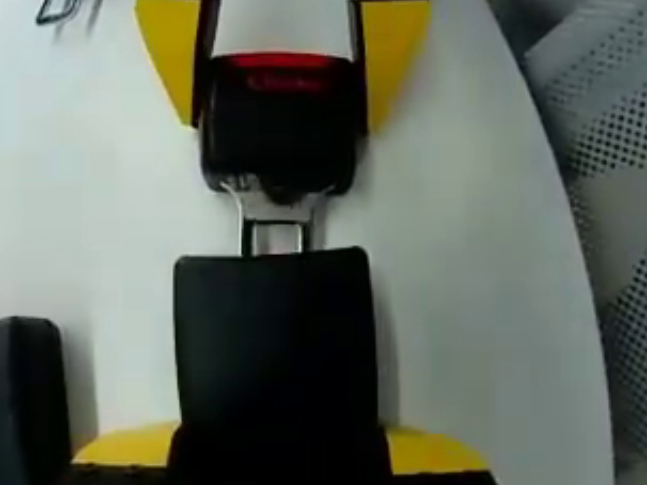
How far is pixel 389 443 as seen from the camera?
0.322ft

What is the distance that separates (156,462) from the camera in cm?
8.3

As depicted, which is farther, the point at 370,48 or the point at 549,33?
the point at 549,33

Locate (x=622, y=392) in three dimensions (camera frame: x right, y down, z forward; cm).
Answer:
(13.4, 6.8, 16.2)

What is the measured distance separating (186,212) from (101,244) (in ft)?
0.105

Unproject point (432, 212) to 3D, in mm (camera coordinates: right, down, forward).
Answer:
(37, -10, 151)

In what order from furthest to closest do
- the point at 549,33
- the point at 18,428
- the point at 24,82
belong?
the point at 549,33
the point at 24,82
the point at 18,428

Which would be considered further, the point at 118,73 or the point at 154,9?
the point at 118,73

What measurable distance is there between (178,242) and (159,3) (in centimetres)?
7.6

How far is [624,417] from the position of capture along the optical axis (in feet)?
0.521

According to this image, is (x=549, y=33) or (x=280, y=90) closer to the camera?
(x=280, y=90)

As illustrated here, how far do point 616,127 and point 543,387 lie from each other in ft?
0.358

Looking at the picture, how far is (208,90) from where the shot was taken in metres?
0.134

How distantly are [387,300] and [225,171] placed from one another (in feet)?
0.210

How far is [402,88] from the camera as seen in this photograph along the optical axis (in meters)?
0.165

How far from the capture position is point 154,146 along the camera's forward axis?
0.151 meters

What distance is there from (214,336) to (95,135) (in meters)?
0.095

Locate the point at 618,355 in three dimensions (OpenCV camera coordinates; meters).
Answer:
(0.131, 0.052, 0.166)

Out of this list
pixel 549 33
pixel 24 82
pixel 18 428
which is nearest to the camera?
pixel 18 428

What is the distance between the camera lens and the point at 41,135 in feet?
0.492

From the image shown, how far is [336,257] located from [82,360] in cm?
8.9

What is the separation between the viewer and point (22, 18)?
16.8 centimetres

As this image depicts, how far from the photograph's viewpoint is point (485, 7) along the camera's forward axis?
0.184m
